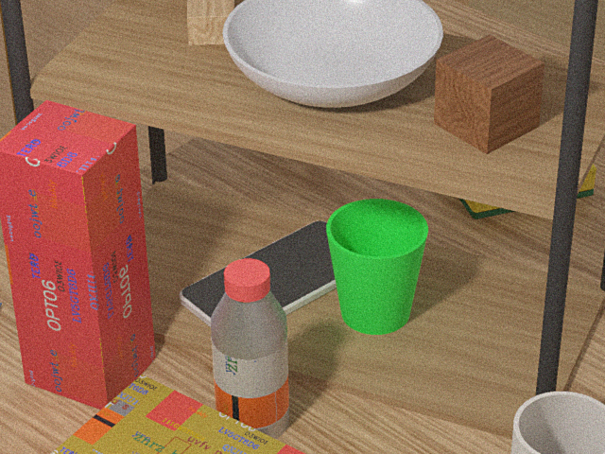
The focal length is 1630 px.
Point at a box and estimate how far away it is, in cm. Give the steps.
Position in the image: (77, 252)
Edge pixels: (62, 104), (88, 405)
Size in the image = √((88 - 62)² + (405 - 104)²) = 302 px
Real size ≈ 22.0 cm
Distance = focal length · real size / size in the image = 1630 · 22.0 / 302 = 118.7 cm
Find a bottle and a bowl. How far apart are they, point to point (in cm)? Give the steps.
Bottle: pixel (250, 350), depth ≈ 108.5 cm
Bowl: pixel (333, 47), depth ≈ 117.1 cm
Difference across the image ≈ 21.8 cm
Depth difference = 117.1 - 108.5 = 8.6 cm
Distance = √(difference across the image² + depth difference²) = √(21.8² + 8.6²) = 23.4 cm
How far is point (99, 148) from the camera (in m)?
1.065
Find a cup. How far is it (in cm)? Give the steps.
Position in the image: (376, 280)
Edge pixels: (377, 199), (377, 334)
Size in the image = 334 - 199 = 135 px
Real size ≈ 10.1 cm
Distance = focal length · real size / size in the image = 1630 · 10.1 / 135 = 121.9 cm
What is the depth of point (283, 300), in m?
1.241
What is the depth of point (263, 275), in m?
1.075
